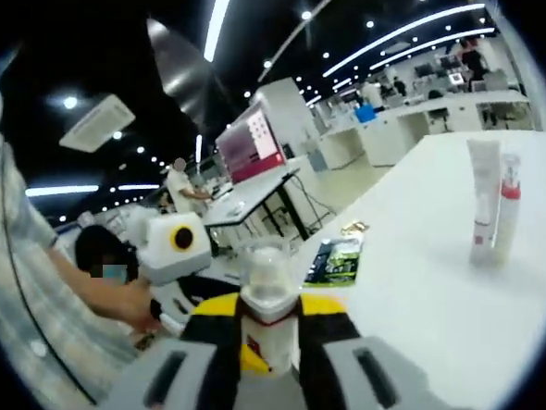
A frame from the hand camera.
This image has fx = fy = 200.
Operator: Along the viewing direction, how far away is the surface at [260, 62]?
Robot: 10 feet
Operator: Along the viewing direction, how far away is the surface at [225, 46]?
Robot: 7 feet
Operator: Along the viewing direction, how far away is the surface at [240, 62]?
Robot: 9 feet
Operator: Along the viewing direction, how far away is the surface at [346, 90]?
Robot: 16 feet
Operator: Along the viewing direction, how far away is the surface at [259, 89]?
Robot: 14 feet
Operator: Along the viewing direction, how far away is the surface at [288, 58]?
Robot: 11 feet
